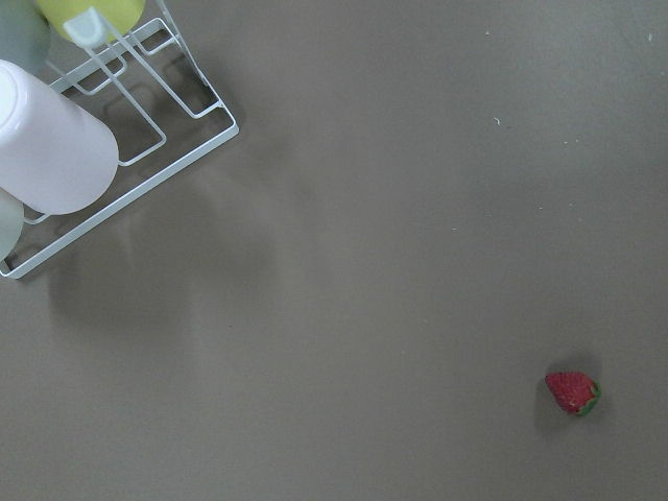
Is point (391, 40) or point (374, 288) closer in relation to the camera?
point (374, 288)

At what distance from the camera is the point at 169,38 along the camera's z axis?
446 millimetres

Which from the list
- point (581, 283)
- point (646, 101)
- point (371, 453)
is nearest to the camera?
point (371, 453)

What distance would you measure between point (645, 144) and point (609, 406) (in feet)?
0.729

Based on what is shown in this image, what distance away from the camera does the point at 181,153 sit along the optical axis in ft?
1.385

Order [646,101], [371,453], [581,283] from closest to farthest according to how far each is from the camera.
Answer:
1. [371,453]
2. [581,283]
3. [646,101]

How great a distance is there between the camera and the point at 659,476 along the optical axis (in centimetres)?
35.8

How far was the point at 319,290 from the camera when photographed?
39.4cm

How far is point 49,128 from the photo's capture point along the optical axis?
0.909 feet

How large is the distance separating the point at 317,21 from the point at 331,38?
2.2 centimetres

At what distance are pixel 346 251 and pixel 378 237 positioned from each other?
0.096ft

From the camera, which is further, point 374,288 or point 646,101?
point 646,101

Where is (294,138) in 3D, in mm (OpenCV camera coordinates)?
(-35, -100, 423)

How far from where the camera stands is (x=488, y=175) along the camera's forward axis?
411mm

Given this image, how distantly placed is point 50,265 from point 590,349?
1.450ft

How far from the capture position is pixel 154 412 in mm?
377

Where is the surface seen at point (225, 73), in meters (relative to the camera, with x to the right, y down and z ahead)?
(-0.098, -0.162, 0.438)

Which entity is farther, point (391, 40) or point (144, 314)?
point (391, 40)

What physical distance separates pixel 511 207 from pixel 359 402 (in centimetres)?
20.3

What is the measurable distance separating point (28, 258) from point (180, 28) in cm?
24.4

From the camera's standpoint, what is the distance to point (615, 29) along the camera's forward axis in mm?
438

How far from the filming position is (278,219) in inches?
16.06

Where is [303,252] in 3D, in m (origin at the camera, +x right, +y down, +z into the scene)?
(-0.026, -0.001, 0.402)
